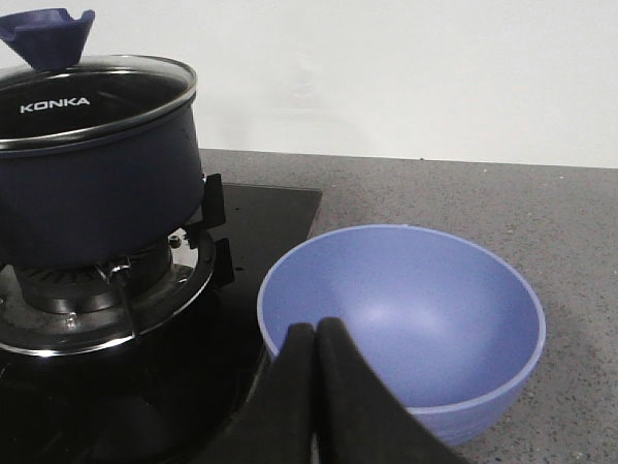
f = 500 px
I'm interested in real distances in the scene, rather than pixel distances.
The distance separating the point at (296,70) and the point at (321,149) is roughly 9.8 centimetres.
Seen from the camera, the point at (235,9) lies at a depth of 54.0 centimetres.
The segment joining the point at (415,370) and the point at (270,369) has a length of 24.3 centimetres.
